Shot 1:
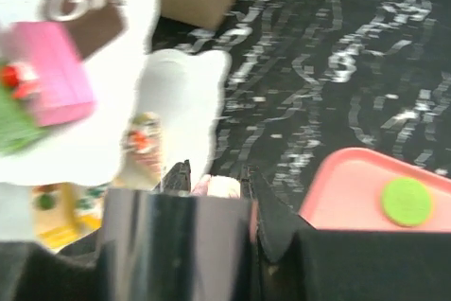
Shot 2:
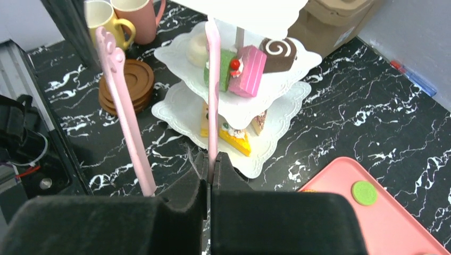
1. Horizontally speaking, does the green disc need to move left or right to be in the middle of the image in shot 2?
left
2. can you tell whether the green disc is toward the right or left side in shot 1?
right
